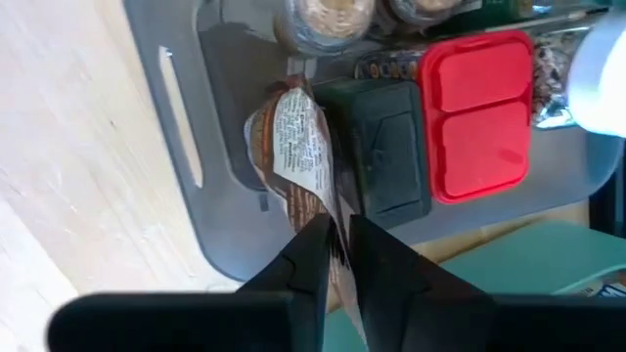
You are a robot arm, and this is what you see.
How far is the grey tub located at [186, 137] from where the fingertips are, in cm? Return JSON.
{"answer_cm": 12.2}
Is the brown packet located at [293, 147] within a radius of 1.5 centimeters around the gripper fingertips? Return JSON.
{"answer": false}
